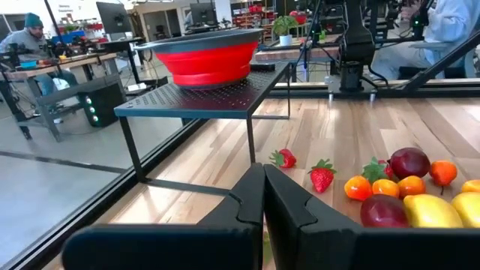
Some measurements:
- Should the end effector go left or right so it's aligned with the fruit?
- right
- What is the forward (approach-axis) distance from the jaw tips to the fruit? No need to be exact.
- ~17cm
